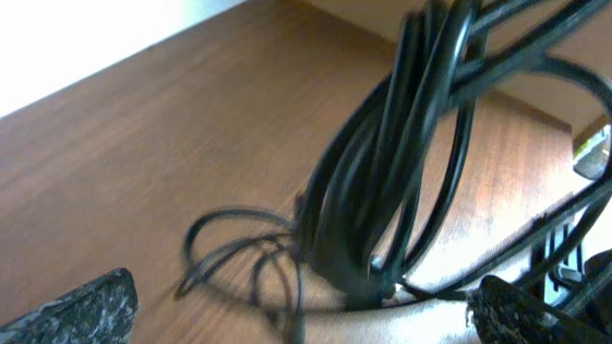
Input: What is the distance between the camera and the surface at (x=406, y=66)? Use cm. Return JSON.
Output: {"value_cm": 11.2}
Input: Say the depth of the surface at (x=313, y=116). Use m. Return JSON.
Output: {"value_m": 0.622}
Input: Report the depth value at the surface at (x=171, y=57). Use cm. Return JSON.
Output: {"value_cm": 65.5}
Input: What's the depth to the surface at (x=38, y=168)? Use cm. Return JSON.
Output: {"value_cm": 45.2}
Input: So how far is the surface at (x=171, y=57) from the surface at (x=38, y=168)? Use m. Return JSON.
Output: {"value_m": 0.304}
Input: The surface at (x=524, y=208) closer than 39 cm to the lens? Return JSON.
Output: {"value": false}
